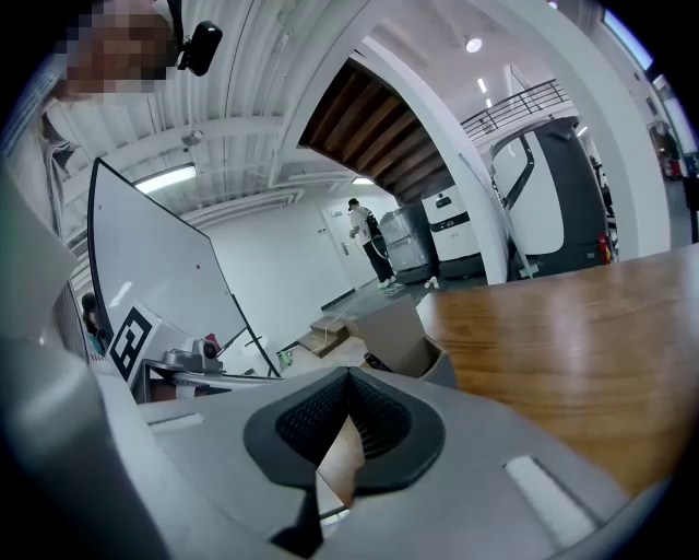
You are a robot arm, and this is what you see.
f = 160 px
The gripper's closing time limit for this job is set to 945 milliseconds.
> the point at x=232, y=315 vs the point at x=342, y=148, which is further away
That's the point at x=342, y=148.
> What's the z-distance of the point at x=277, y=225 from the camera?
It's about 2.90 m away.
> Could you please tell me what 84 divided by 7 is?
84 divided by 7 is 12.
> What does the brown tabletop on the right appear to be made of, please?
It appears to be made of wood.
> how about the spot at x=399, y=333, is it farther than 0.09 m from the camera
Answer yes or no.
Yes.
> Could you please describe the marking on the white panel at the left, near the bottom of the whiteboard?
Black square, fiducial-style marker
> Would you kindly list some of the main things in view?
In view are a whiteboard, a tabletop, an open box, a person standing in the background, large machines, a staircase and ceiling lights.
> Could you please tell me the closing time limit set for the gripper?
945 milliseconds
